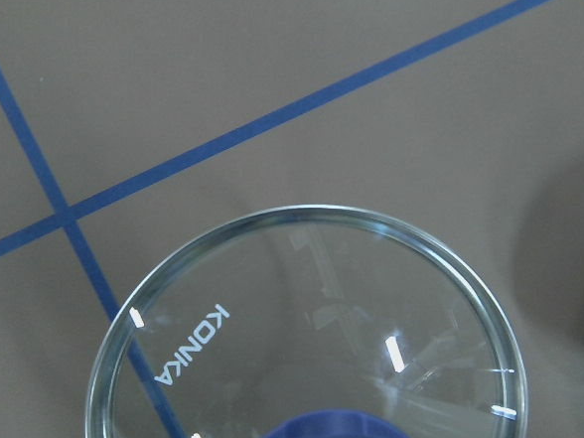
What is the distance between the camera and the point at 20,397? Report lengths in m. Number only.
0.307
Distance of the point at 197,107 relative to the point at 583,341? Report lengths in m. Number only.
0.313
Find the depth of the point at 321,138. Report lengths in m. Number only.
0.311
Ranking the point at 504,368 and the point at 197,107 by distance from the camera, which comes out farther?
point at 197,107
Tell me the distance from the camera to the point at 164,3. Report lengths in m. Number only.
0.304
how far away is the point at 583,341 from the camera in this shot
Report lengths in m. Number only.
0.323
How distant is the point at 321,138 from the point at 20,397? Report lengths in m. Number only.
0.266
What's the distance between the point at 164,3 and the point at 564,283? Report lengths in m. Number only.
0.333
